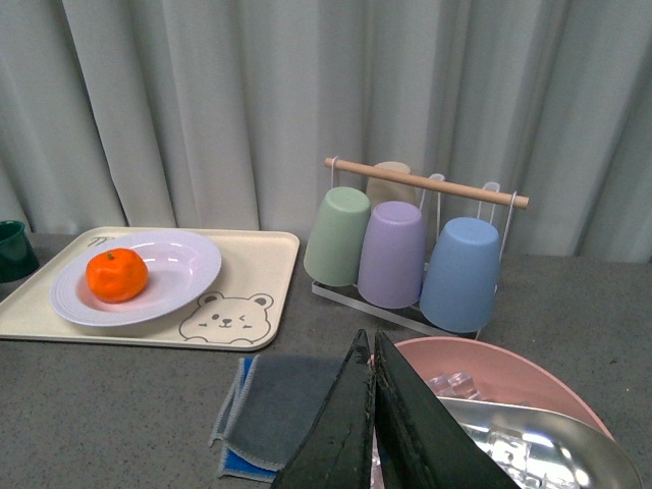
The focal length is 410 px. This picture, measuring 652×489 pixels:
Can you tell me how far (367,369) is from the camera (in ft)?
0.275

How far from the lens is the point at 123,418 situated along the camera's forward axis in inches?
16.00

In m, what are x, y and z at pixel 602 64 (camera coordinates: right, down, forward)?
(0.366, -0.245, 0.533)

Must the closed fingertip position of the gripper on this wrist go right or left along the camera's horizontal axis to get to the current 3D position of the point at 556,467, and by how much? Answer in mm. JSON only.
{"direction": "right", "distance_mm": 146}

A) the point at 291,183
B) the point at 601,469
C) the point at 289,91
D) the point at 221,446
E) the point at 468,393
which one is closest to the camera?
the point at 601,469

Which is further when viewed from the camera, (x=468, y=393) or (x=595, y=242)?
(x=595, y=242)

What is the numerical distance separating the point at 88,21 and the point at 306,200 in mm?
374

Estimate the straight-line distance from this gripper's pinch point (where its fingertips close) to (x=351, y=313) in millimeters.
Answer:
447

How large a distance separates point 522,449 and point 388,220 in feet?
0.770

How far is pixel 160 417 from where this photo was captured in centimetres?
40.7

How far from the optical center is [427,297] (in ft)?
1.459

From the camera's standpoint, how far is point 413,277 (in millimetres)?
449

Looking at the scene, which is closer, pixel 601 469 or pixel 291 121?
pixel 601 469

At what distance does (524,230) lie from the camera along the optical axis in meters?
0.685

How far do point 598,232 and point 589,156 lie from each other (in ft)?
0.500

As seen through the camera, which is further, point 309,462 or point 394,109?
point 394,109

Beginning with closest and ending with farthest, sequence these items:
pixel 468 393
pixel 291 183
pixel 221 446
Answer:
pixel 468 393
pixel 221 446
pixel 291 183

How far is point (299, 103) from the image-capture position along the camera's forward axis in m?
0.571

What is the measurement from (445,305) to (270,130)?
1.198 ft

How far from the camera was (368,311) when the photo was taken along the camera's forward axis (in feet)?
1.772

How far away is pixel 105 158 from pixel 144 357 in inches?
13.93

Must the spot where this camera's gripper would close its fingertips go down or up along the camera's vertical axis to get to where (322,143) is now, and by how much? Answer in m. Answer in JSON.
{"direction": "up", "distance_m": 0.178}

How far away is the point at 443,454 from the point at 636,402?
1.601 feet

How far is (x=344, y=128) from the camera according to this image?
1.954 ft

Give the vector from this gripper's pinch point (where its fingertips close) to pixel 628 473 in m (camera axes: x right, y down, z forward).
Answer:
(0.178, 0.115, 0.148)

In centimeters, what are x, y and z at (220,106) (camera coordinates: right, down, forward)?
(-15.1, -20.4, 57.6)

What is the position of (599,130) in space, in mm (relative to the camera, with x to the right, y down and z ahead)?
(387, -168, 569)
